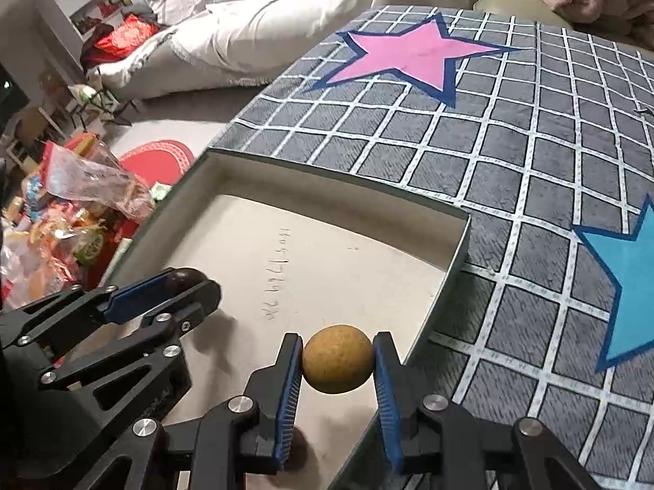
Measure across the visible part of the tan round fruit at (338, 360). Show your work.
Physical size ≈ 2.5 cm
Opposite edges: (338, 324), (338, 394)
Size in pixels = 394 − 324 = 70 px
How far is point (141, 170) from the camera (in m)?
0.725
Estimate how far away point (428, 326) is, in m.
0.136
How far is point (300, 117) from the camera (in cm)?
27.6
